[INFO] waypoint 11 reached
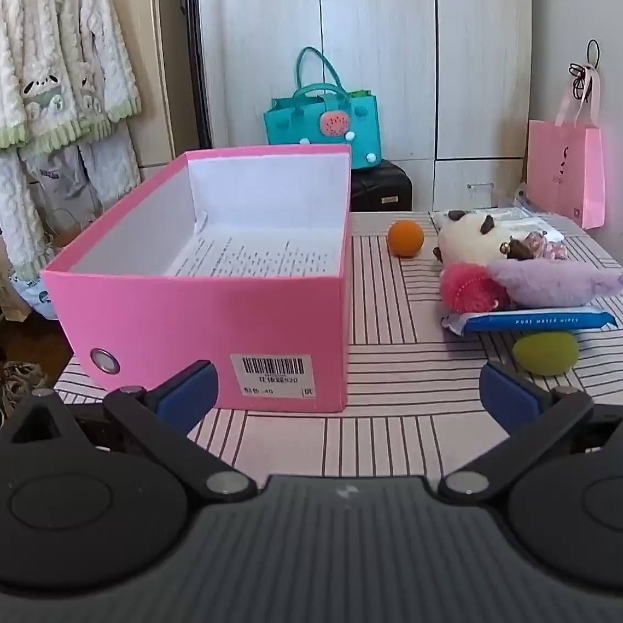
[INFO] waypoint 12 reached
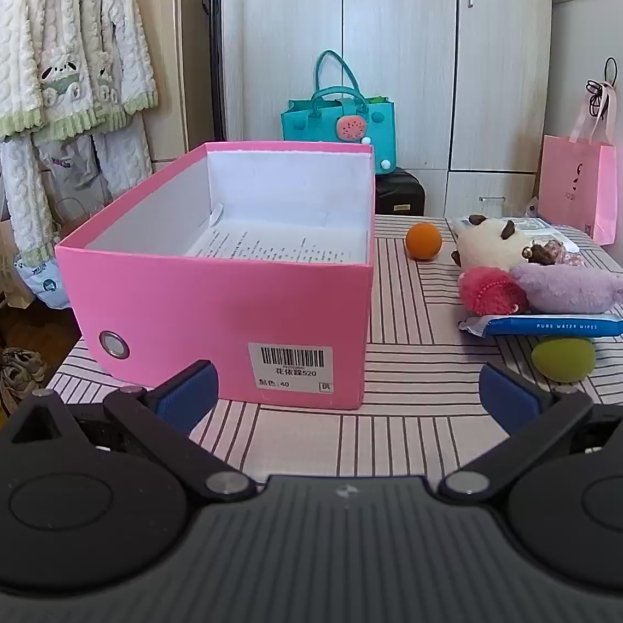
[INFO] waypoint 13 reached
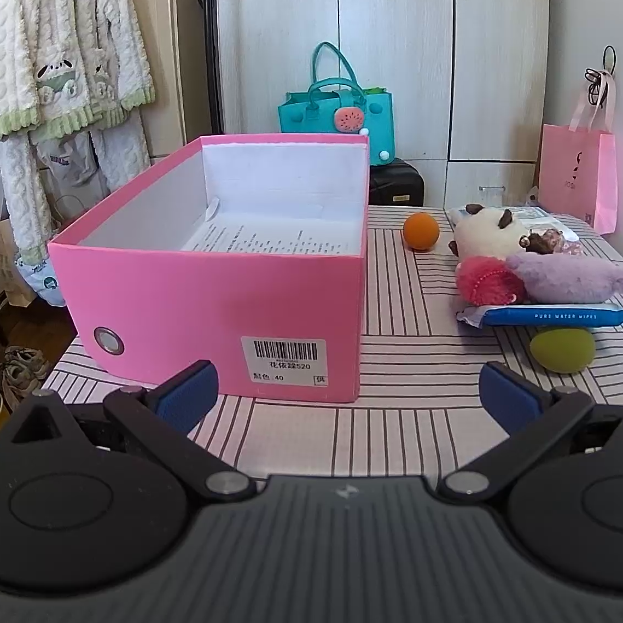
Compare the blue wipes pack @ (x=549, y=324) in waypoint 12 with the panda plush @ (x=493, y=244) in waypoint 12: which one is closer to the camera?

the blue wipes pack

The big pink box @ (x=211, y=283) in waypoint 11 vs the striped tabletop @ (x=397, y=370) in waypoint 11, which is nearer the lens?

the big pink box

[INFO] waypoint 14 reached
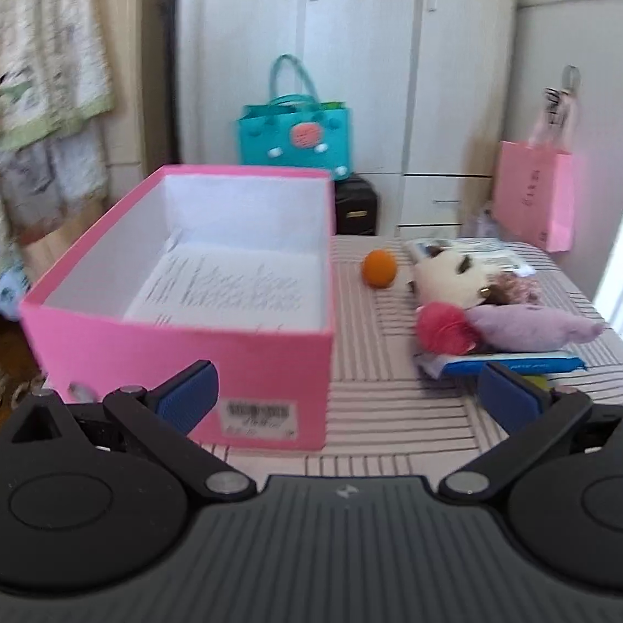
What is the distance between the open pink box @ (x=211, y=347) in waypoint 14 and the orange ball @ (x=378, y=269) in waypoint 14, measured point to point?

10.3in

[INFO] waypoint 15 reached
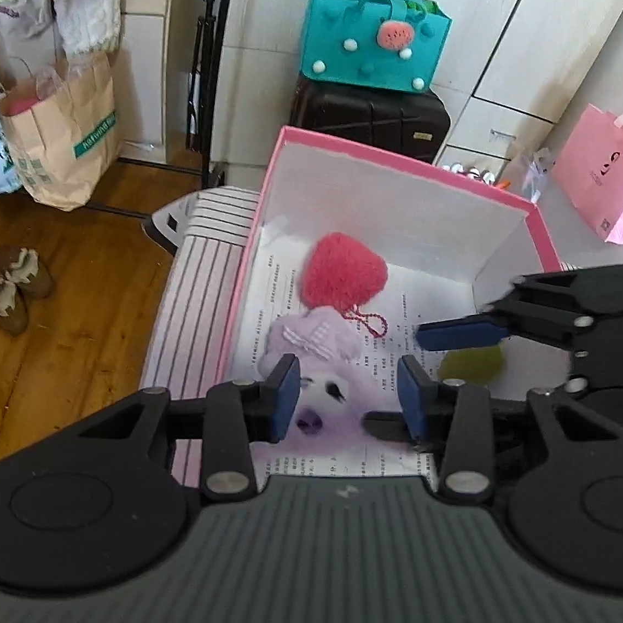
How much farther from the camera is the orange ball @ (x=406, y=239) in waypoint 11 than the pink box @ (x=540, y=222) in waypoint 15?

5.9in

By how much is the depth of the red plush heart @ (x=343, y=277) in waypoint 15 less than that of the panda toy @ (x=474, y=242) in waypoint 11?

2.5in

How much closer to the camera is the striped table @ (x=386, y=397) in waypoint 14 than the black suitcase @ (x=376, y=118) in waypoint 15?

21.1in

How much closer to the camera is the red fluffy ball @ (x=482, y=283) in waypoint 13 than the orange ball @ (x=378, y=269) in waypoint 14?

6.0in

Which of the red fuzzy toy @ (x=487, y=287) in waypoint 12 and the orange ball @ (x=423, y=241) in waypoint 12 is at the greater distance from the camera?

the orange ball

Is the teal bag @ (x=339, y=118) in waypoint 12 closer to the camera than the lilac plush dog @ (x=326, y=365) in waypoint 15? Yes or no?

no

